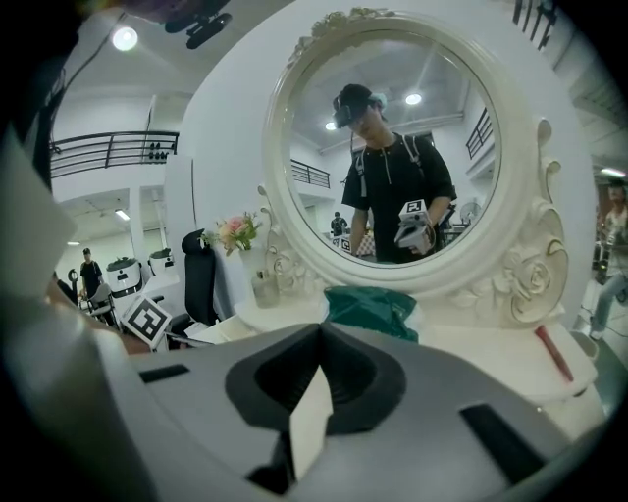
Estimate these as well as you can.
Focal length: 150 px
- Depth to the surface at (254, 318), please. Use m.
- Its depth is about 0.314 m.
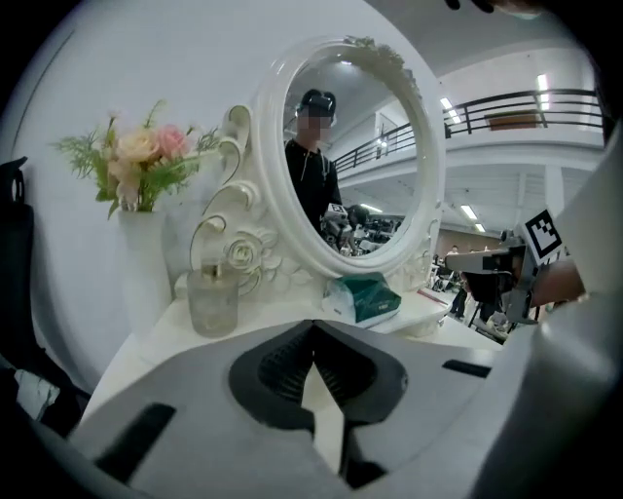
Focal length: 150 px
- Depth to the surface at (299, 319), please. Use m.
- Its depth is about 0.239 m.
